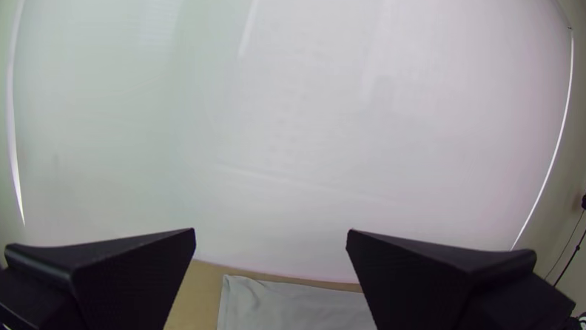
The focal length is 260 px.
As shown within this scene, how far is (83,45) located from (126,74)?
0.13 m

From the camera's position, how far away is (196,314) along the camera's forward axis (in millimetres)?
394

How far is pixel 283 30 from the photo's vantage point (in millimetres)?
400

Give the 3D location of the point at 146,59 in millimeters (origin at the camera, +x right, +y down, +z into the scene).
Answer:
(-259, -193, 376)

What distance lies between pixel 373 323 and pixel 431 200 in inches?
13.13

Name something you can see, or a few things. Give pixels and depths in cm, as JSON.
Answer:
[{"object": "shirt", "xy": [296, 322], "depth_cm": 44.9}]

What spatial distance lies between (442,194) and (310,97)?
430 mm

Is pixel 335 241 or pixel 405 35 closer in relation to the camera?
pixel 405 35

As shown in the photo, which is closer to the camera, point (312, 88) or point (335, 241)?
point (312, 88)

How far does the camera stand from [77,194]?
0.43 metres

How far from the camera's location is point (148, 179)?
454mm

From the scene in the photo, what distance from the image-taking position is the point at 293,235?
0.55 metres

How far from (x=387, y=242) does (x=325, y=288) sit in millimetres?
571

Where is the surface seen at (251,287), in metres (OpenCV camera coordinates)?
(-0.086, 0.268, 0.509)

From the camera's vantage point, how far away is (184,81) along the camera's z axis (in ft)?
1.33

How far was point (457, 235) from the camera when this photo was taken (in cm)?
64.4

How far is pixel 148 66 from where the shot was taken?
1.250 feet

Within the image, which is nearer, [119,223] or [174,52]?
[174,52]
